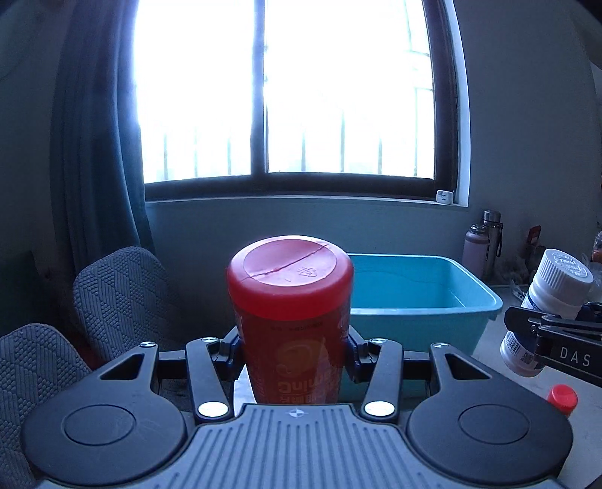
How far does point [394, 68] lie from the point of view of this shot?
0.855 m
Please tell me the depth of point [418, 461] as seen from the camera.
0.042 m
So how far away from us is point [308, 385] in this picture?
0.106 m
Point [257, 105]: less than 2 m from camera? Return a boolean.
True
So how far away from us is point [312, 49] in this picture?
0.841 m
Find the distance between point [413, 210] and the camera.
0.848 m
